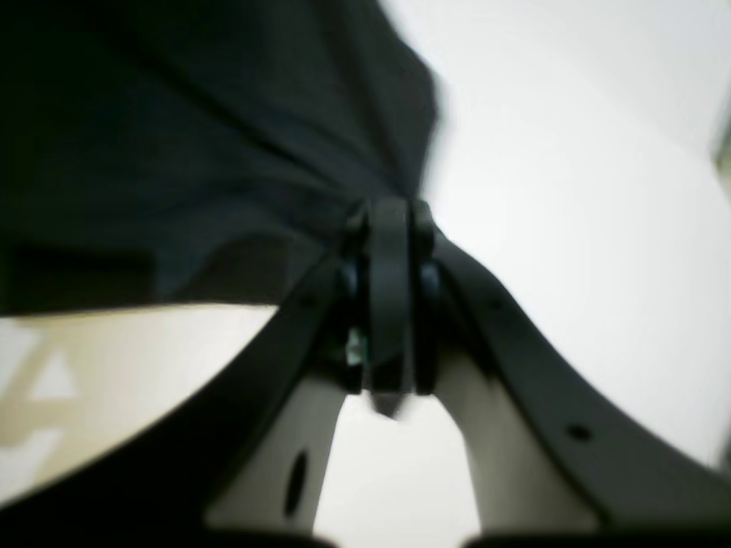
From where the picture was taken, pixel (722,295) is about 400 mm away.
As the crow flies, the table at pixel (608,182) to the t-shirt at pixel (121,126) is 312 mm.
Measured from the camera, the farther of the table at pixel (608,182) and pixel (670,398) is pixel (670,398).
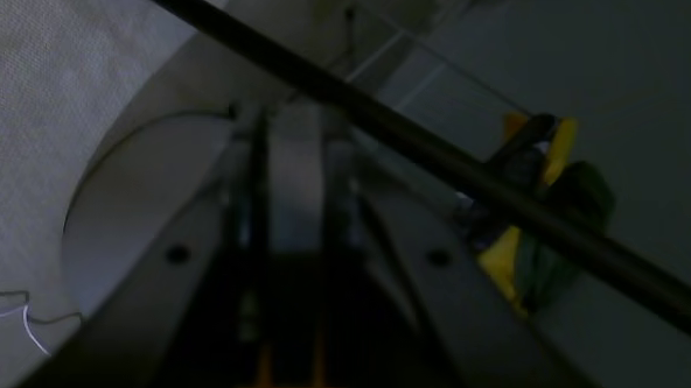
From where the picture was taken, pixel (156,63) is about 1327 mm away.
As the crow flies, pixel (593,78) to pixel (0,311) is 1884 mm.
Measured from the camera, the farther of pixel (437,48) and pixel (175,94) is pixel (437,48).
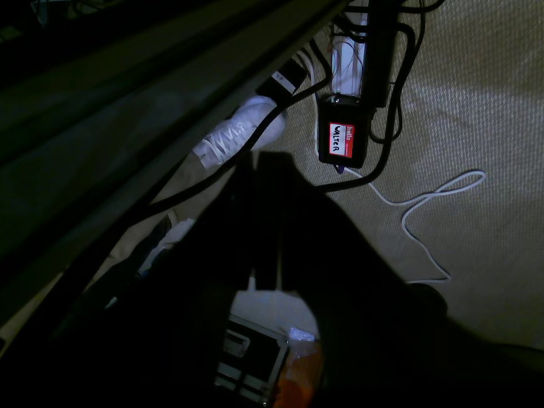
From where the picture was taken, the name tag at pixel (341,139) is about 651 mm away.
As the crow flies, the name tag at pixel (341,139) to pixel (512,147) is 335 mm.
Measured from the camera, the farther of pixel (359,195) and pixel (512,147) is pixel (359,195).
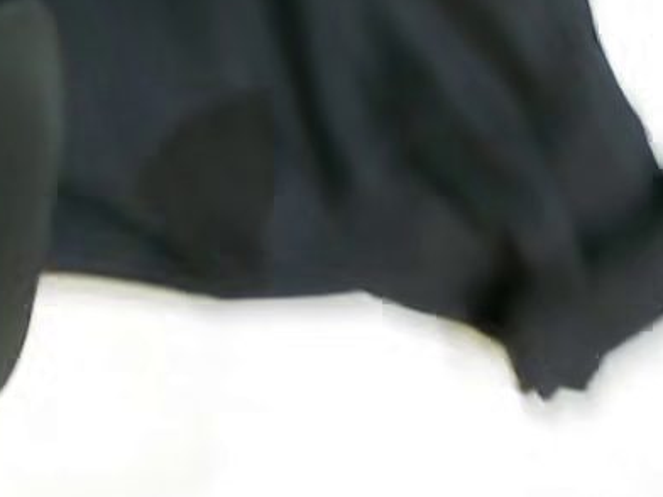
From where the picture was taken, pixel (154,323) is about 231 mm away.
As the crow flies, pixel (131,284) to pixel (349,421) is 80 mm.
